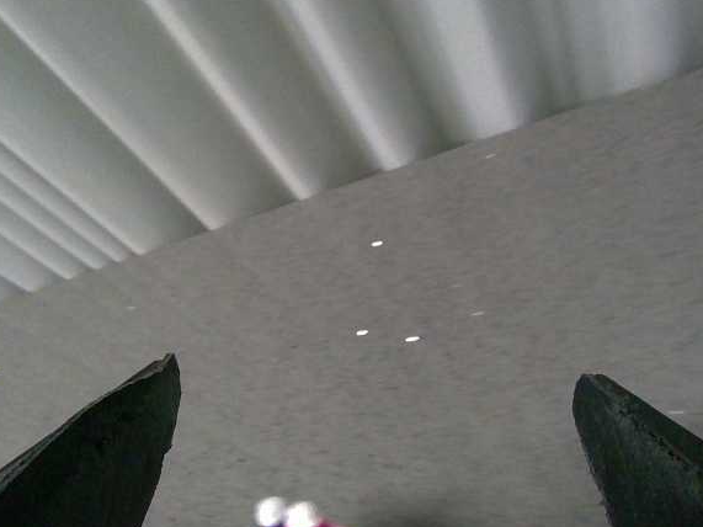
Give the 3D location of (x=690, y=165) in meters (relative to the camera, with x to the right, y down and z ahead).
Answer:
(0.255, -0.074, 0.375)

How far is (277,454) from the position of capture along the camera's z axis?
13.59 inches

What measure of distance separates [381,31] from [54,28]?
12.40 inches

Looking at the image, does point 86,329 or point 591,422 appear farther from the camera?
point 86,329

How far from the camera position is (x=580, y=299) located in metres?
0.34

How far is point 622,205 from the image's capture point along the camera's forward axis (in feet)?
1.23

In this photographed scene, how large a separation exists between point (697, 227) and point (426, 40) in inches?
11.19

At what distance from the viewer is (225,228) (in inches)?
21.48

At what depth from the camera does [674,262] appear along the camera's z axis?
0.33 metres

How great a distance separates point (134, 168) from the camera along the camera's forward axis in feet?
1.92

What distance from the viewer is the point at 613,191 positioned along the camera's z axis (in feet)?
1.26

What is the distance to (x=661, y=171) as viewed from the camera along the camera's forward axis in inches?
14.99

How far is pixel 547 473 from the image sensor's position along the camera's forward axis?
0.28 metres

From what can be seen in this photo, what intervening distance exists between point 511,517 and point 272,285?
277 mm

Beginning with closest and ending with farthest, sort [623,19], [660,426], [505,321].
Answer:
[660,426]
[505,321]
[623,19]

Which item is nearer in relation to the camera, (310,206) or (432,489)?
(432,489)

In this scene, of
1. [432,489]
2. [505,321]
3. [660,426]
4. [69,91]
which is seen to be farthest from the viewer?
[69,91]

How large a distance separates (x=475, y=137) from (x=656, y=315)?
0.25 metres

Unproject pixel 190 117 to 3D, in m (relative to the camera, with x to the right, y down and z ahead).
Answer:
(-0.177, -0.160, 0.536)

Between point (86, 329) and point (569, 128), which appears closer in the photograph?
point (569, 128)

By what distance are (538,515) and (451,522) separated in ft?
0.16

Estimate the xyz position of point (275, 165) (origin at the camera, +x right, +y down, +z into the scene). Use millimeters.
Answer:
(-88, -112, 564)

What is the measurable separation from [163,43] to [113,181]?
19.6 cm
